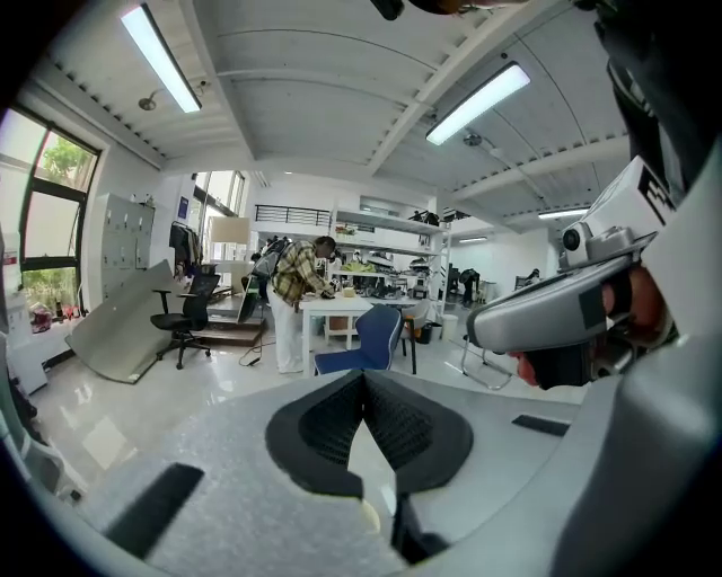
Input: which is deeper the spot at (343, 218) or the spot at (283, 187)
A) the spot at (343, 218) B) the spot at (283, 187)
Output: B
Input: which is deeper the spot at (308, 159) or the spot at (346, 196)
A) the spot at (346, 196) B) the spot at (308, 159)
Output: A
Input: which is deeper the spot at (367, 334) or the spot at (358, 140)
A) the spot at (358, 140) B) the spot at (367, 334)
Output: A
